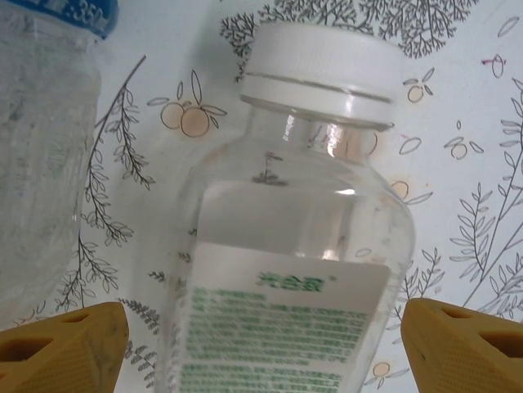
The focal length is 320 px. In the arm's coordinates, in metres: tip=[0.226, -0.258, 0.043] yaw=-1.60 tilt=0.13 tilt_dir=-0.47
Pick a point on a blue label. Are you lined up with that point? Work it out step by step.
Blue label: pixel (95, 15)
Spot straight below the gripper: (258, 256)
Error right in the image ≈ -0.049 m
Error up in the image ≈ 0.086 m
Image right, in the arm's axes = (cos(yaw), sin(yaw)) = (cos(-1.60), sin(-1.60)) = (-0.029, -1.000)
Image up, in the arm's axes = (-sin(yaw), cos(yaw)) = (1.000, -0.029)
Move = error right · image right + error up · image up = -0.049 · (-0.029, -1.000) + 0.086 · (1.000, -0.029) = (0.087, 0.047) m
Goal = tip + move = (0.226, -0.258) + (0.087, 0.047) = (0.313, -0.211) m
Length of the move = √(0.087² + 0.047²) = 0.099 m
Lined up (within 0.02 m)? 0.099 ≥ 0.02, so no
